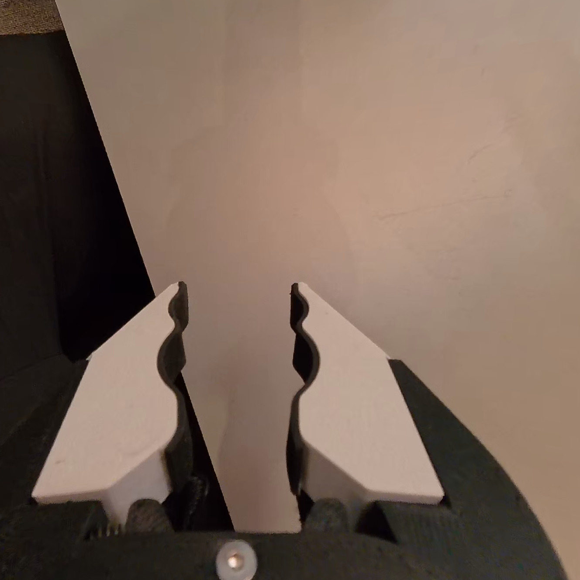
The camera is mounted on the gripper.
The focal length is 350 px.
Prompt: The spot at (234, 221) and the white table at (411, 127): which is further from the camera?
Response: The white table at (411, 127).

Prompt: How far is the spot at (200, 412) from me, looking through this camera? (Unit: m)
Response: 0.183 metres.

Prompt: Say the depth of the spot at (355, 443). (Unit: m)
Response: 0.071 metres.

